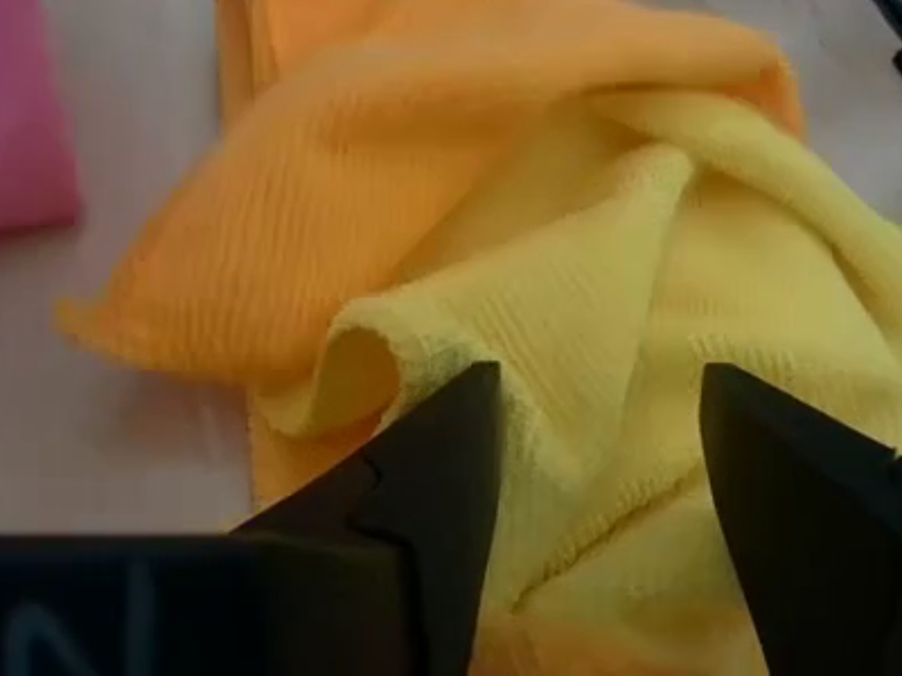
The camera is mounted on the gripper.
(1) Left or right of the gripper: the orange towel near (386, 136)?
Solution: left
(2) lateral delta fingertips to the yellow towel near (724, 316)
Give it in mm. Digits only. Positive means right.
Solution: 23
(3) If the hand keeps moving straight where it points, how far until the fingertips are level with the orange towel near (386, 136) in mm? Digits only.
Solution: 29
